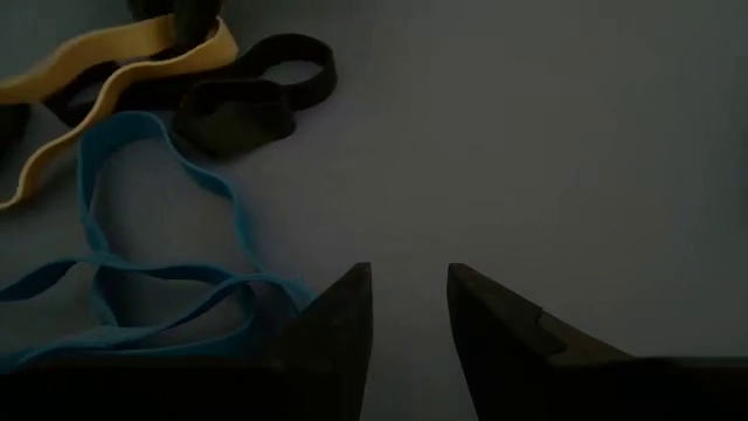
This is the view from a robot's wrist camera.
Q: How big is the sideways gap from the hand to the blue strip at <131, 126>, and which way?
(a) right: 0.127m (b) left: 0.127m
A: b
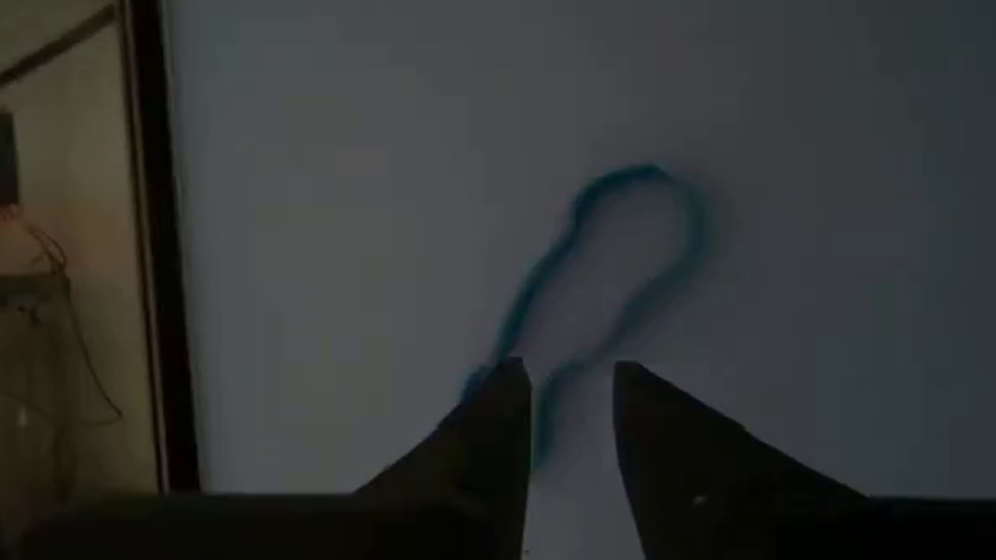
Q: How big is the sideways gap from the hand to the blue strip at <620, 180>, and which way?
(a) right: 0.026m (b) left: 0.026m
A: a
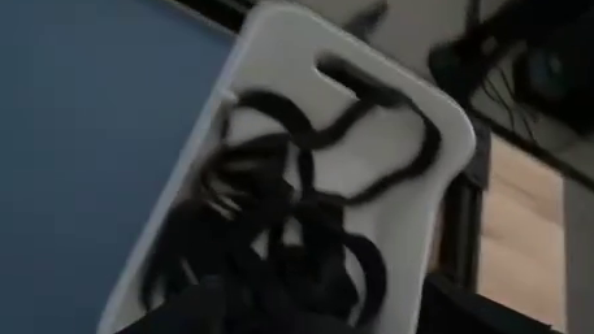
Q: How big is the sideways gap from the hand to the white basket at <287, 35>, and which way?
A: Left: 0.010m.
